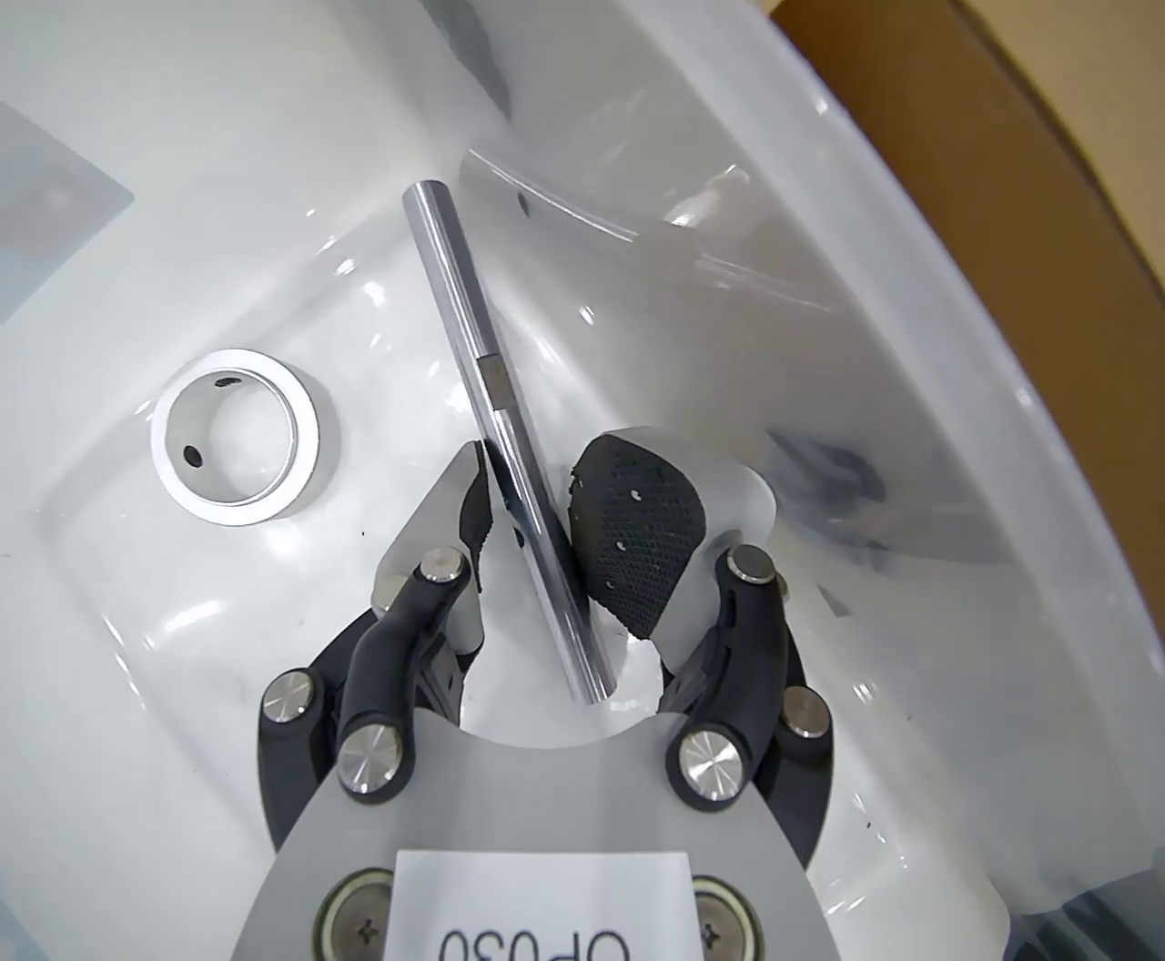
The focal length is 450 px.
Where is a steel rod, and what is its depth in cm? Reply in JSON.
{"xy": [463, 300], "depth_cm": 10.6}
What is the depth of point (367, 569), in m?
0.127
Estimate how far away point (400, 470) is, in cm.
12.4
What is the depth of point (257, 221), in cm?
11.9
